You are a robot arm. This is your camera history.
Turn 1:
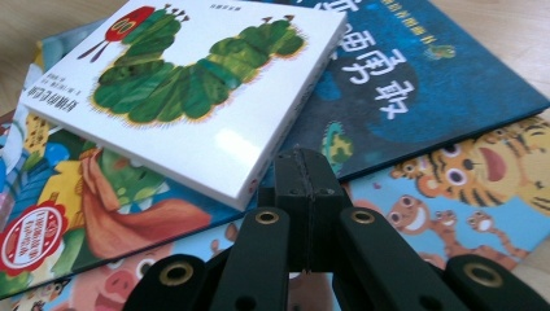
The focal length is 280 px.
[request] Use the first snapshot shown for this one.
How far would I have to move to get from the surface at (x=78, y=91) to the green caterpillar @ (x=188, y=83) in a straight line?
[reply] 8 centimeters.
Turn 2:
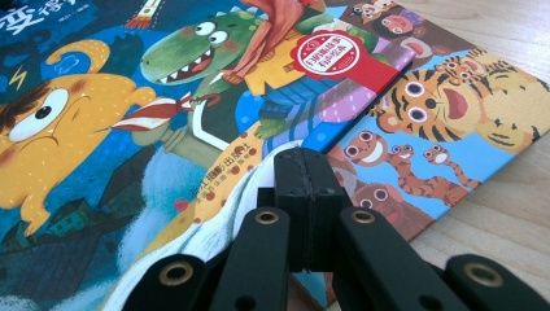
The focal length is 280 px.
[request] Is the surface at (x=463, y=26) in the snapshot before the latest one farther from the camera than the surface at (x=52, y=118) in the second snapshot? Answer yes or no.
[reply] Yes.
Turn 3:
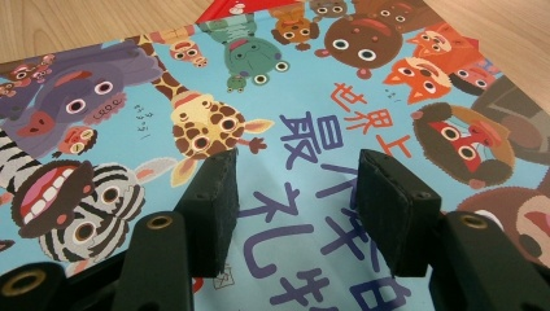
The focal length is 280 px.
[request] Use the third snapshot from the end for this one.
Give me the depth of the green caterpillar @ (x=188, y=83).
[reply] 16 centimeters.
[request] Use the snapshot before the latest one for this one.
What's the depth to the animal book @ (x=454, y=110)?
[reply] 12 centimeters.
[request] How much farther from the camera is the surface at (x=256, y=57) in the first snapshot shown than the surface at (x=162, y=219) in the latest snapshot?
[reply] 9 centimeters.
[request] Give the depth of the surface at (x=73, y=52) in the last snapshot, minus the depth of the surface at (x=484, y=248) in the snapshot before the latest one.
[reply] 4 centimeters.
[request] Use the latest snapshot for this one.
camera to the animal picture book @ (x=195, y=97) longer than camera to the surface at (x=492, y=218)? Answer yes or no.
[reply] Yes.
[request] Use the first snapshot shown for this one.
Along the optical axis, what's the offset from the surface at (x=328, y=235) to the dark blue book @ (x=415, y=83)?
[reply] 8 centimeters.
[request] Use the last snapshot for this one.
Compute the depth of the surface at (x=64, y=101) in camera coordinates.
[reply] 14 centimeters.
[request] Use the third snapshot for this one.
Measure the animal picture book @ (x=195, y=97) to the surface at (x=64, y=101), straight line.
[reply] 6 centimeters.
